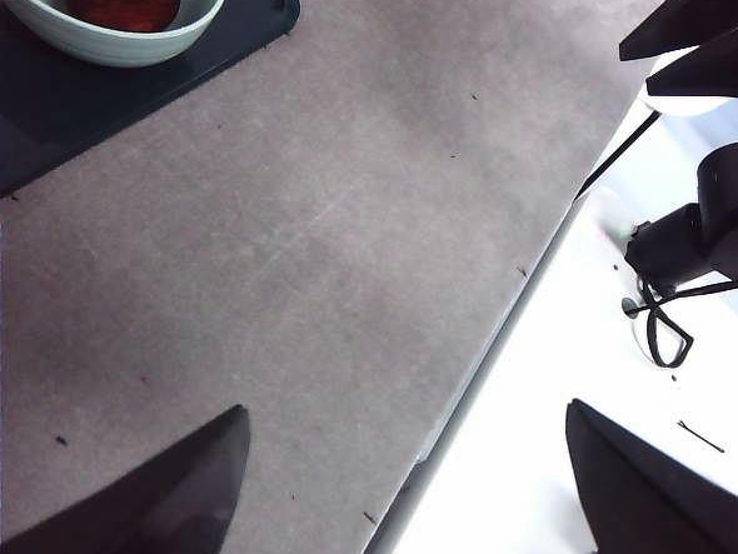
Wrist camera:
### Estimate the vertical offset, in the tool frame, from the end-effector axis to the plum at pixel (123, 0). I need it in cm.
10.6 cm up.

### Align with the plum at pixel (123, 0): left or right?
Left.

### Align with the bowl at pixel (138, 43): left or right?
Left.

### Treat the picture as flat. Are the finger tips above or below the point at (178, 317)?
Below.

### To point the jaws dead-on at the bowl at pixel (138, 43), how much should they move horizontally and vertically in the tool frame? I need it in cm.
13.3 cm left and 8.3 cm up.

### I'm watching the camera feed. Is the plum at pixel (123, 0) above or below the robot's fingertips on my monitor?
Above.

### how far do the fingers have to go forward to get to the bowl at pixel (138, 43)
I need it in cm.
19.6 cm.

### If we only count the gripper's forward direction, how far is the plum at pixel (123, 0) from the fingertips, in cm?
24.1 cm.

